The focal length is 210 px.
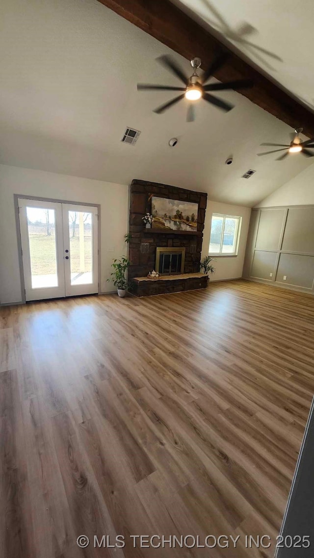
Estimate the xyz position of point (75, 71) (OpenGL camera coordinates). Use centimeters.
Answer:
(-100, 256, -263)

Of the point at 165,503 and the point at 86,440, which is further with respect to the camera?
the point at 86,440

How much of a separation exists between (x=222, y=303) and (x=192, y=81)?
397cm

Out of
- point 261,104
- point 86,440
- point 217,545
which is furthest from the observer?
point 261,104

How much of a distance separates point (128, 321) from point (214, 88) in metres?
3.37

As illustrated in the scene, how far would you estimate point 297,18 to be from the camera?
6.51 ft

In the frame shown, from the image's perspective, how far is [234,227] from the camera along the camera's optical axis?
302 inches

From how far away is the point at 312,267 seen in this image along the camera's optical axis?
611cm

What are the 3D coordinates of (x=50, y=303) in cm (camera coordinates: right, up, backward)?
(-220, -51, -443)

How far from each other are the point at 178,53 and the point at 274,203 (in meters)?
5.63

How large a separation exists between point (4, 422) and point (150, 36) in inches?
165

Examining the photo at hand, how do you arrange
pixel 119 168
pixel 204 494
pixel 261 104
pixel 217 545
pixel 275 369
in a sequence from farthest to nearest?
pixel 119 168
pixel 261 104
pixel 275 369
pixel 204 494
pixel 217 545

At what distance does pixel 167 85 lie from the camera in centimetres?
303

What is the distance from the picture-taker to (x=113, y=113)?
3270 millimetres

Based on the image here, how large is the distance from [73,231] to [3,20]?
2.95 meters

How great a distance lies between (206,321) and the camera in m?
3.88

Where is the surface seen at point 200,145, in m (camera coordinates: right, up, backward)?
(0.88, 2.67, -4.27)

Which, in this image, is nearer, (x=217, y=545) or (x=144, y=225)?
(x=217, y=545)

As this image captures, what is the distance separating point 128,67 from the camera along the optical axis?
2688mm

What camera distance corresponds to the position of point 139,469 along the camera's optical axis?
55.5 inches

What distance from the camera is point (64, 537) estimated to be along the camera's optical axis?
1080 mm

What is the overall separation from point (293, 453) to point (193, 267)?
526cm

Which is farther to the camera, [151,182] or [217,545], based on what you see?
[151,182]
